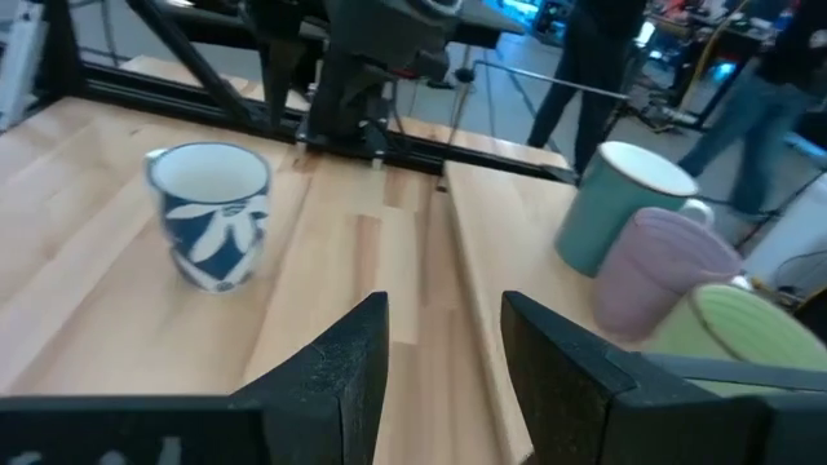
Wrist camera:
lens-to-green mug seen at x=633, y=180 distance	0.374 m
